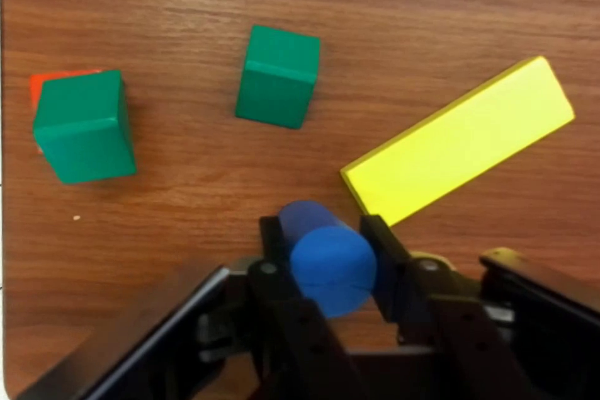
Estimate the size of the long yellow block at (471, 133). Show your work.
Physical size ≈ 9.4 cm
Endpoints: (358, 201), (558, 83)
Size in pixels = sqrt((558 - 358)^2 + (201 - 83)^2) = 232 px
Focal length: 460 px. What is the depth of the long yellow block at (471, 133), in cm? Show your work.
Distance = focal length * physical size / size in pixels = 460 * 9.4 / 232 = 18.6 cm
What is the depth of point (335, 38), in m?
0.20
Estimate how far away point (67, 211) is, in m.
0.22
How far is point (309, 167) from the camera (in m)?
0.21
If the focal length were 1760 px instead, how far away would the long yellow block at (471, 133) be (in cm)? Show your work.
Distance = focal length * physical size / size in pixels = 1760 * 9.4 / 232 = 71.3 cm
